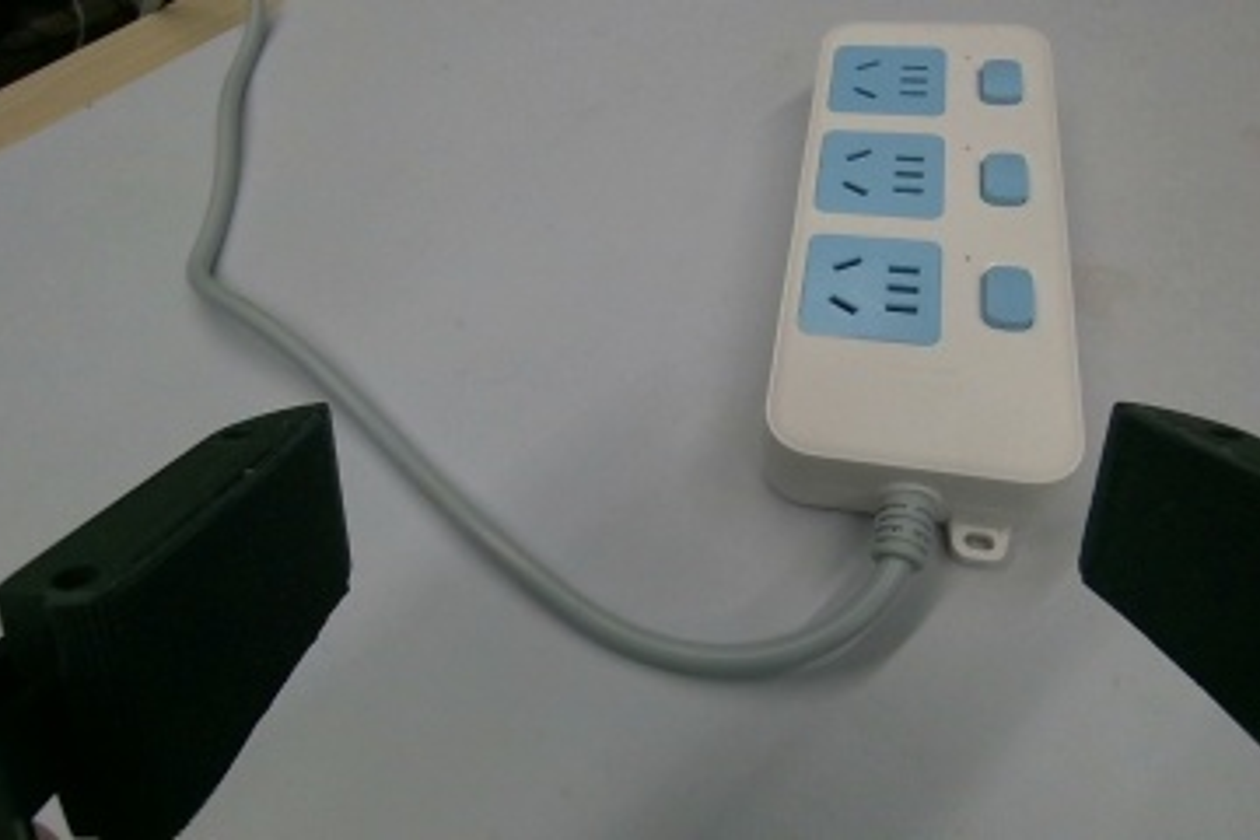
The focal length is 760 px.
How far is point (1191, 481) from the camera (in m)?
0.08
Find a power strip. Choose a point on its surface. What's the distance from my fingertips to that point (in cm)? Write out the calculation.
Where the fingertips would meet: pixel (723, 471), depth: about 11.4 cm
Power strip: pixel (922, 393), depth: about 17.7 cm
Forward = object depth - fingertip depth = 17.7 - 11.4 = 6.3 cm
Right of the fingertips: about 5.2 cm
Down from the fingertips: about -1.4 cm
Straight-line distance = sqrt(forward^2 + right^2 + down^2) = sqrt(6.3^2 + 5.2^2 + (-1.4)^2) = 8.3 cm
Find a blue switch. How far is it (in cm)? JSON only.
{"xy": [1006, 166], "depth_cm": 20.7}
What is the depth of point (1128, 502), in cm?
8.7
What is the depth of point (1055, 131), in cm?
21.4
